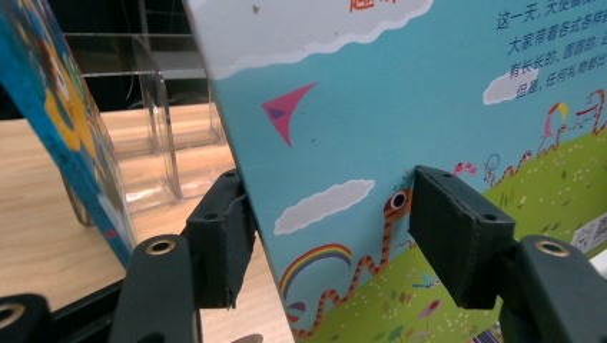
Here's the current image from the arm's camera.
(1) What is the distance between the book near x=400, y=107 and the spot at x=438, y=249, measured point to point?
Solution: ~3.9 centimeters
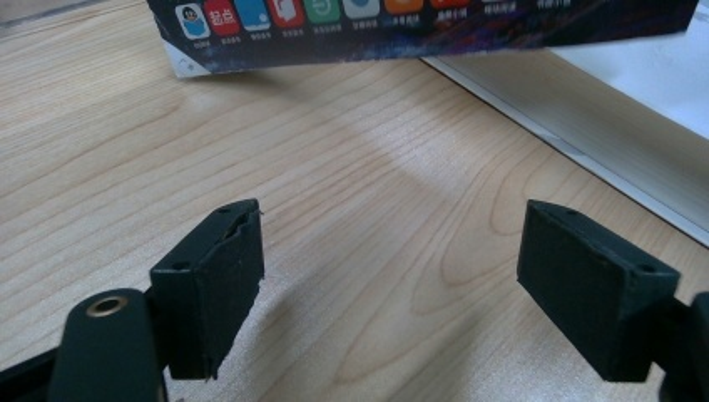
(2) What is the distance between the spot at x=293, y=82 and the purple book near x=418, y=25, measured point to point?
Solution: ~6.9 centimeters
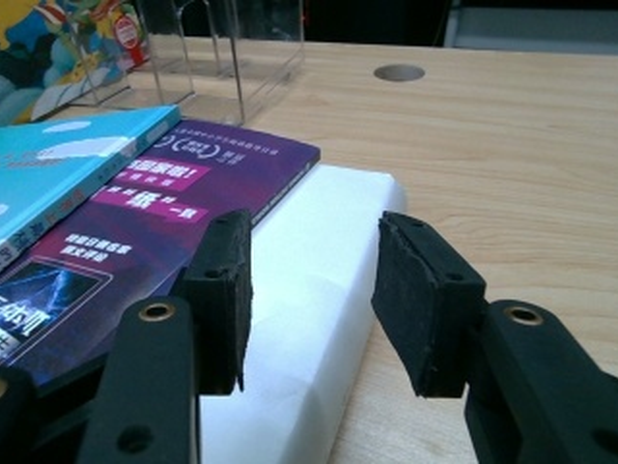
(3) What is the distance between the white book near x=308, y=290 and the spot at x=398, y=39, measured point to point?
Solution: ~162.5 centimeters
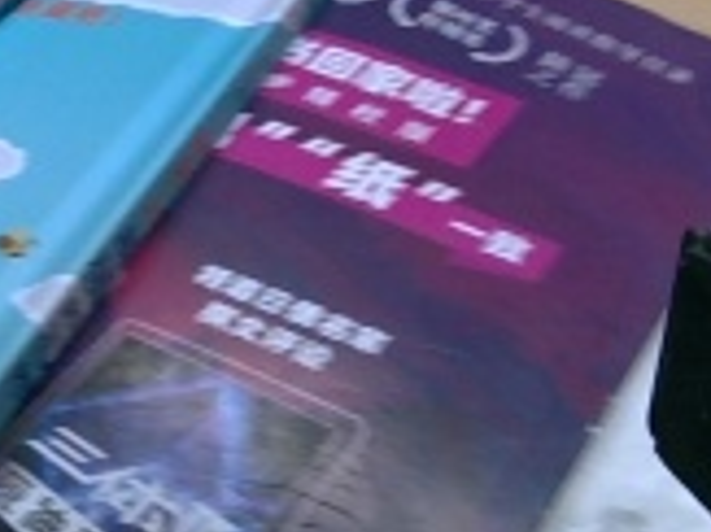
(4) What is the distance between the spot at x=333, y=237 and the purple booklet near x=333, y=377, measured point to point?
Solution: ~2.7 centimeters
